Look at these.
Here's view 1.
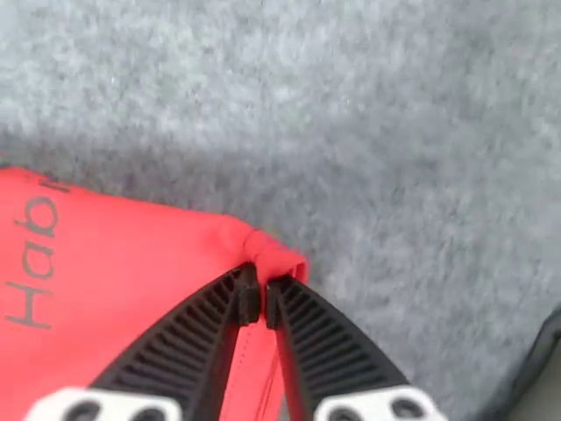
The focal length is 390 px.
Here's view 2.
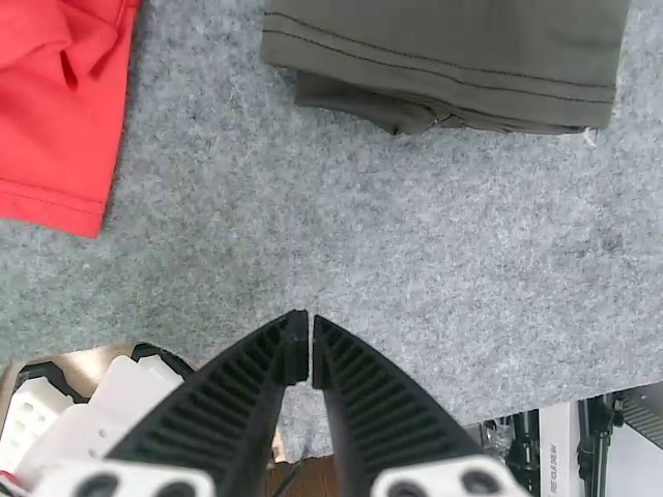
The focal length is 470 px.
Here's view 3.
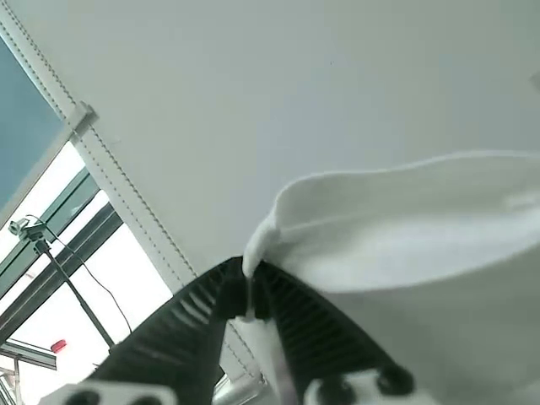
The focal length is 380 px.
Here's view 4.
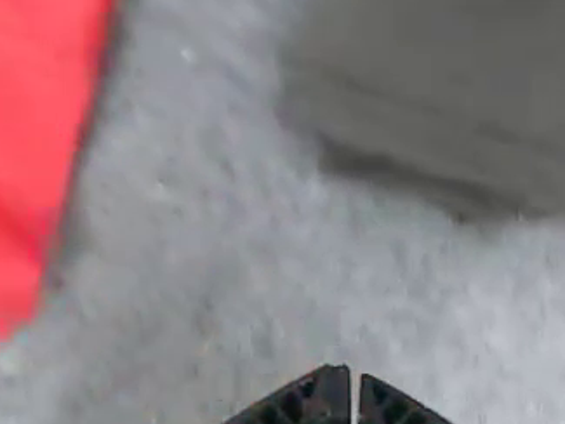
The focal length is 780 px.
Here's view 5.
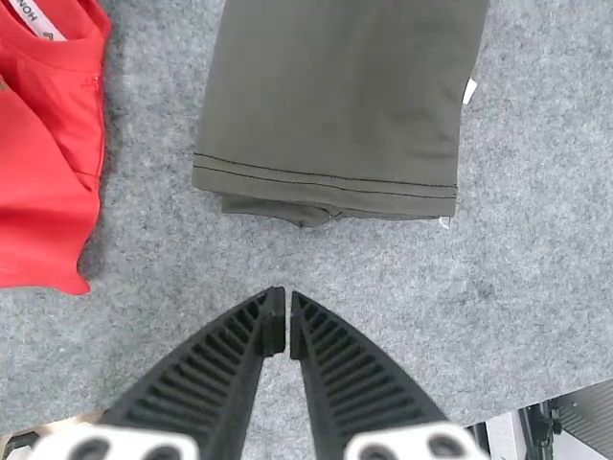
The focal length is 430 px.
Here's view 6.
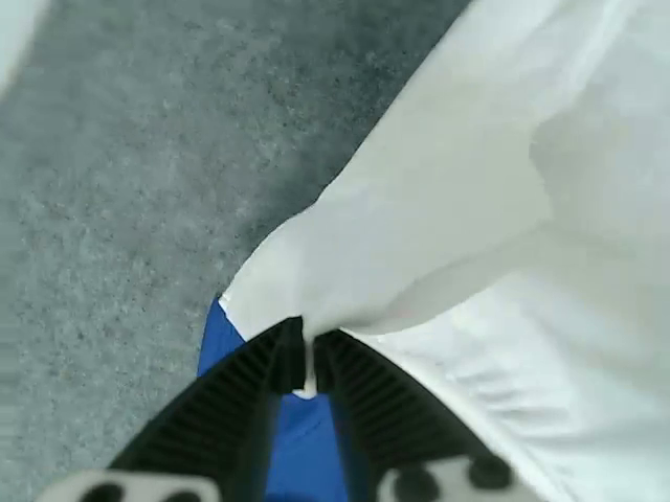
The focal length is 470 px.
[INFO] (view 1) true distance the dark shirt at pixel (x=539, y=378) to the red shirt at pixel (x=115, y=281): 17.9 cm
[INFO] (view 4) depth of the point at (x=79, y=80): 24.0 cm
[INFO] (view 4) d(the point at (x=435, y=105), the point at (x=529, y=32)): 3.5 cm
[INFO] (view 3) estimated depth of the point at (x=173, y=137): 51.5 cm
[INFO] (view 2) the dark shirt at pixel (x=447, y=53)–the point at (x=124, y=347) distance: 21.1 cm
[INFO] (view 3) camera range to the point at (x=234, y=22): 48.9 cm
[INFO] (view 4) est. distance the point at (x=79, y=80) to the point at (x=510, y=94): 12.4 cm
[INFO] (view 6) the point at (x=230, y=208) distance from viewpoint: 24.5 cm
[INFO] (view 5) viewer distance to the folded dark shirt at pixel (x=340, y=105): 25.4 cm
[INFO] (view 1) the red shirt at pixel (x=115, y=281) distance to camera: 14.7 cm
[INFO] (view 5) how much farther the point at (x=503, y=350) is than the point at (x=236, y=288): 5.0 cm
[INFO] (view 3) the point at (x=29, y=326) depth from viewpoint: 137.5 cm
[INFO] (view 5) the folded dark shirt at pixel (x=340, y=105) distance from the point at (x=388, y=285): 12.6 cm
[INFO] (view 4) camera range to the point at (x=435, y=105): 22.3 cm
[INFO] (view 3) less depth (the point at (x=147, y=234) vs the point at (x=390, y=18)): the point at (x=390, y=18)
